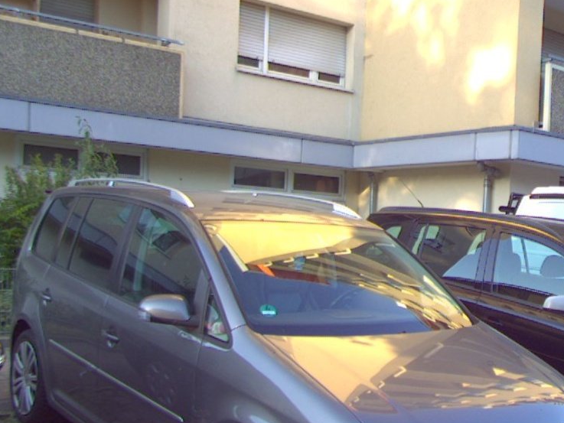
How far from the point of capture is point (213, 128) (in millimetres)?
12808

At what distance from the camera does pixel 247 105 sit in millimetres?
13858

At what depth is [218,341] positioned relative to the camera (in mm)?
3384

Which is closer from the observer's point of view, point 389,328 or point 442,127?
point 389,328

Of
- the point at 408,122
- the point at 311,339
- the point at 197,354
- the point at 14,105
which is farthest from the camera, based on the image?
the point at 408,122

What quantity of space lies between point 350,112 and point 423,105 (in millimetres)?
1803

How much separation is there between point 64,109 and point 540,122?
7256mm

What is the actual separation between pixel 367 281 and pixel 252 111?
10127 mm

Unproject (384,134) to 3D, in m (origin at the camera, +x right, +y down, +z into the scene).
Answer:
(1.97, -1.42, 14.46)

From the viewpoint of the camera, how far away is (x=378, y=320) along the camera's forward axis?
367 cm

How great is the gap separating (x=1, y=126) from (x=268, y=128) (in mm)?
4105

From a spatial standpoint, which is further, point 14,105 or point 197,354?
point 14,105

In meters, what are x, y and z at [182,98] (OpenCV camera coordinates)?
(-1.58, -1.78, 13.06)

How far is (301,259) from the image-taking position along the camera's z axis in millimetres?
4300

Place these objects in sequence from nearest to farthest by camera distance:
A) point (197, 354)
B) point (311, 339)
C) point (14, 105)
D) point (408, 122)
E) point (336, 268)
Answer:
point (311, 339) < point (197, 354) < point (336, 268) < point (14, 105) < point (408, 122)

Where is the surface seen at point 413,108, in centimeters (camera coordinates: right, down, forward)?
(242, -181, 1377)

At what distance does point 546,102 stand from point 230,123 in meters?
5.15

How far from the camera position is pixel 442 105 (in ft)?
43.2

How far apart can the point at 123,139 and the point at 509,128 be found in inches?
229

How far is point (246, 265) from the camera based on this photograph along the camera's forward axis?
576 cm

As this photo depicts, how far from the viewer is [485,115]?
482 inches

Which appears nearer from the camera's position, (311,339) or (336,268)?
(311,339)

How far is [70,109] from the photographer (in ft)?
38.6
